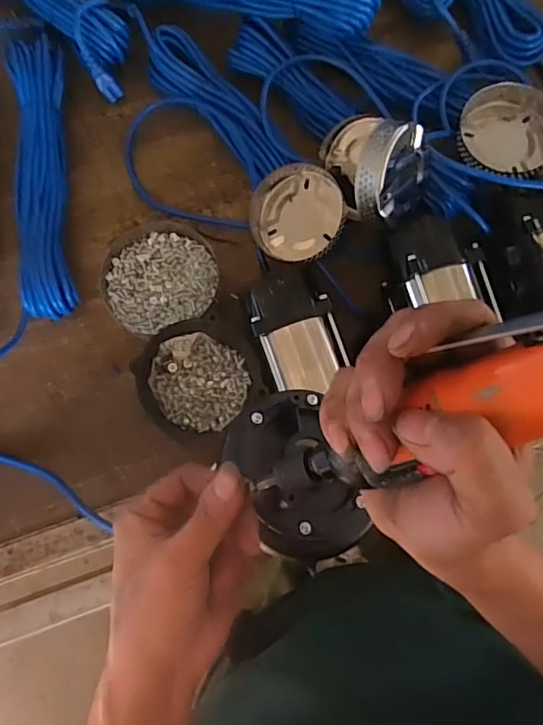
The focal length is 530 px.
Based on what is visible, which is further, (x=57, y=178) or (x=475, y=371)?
(x=57, y=178)

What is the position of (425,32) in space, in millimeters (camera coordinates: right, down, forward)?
(211, -451, 717)

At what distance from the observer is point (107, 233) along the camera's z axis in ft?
2.195

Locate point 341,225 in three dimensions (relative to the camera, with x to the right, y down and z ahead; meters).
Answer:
(0.076, -0.149, 0.575)

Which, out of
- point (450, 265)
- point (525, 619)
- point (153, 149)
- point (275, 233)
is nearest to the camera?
point (525, 619)

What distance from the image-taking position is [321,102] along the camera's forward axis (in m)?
0.646

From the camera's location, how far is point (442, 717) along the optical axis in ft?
0.950

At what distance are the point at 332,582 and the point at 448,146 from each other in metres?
0.482

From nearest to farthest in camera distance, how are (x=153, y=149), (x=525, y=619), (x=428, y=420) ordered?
1. (x=428, y=420)
2. (x=525, y=619)
3. (x=153, y=149)

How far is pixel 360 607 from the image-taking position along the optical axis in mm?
401

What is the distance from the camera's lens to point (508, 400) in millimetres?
194

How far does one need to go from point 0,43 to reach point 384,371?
27.67 inches

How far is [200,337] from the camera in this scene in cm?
61.4

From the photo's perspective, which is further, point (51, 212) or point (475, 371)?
point (51, 212)

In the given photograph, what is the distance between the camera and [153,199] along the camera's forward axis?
26.37 inches

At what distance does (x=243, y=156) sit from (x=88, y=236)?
216 mm

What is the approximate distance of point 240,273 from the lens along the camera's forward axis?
0.641m

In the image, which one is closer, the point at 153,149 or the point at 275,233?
the point at 275,233

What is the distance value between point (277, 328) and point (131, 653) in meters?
0.339

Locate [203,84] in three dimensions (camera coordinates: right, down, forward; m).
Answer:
(-0.084, -0.343, 0.656)

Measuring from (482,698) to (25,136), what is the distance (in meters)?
0.716

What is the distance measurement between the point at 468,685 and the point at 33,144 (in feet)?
2.278

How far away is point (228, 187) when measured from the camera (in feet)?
2.208
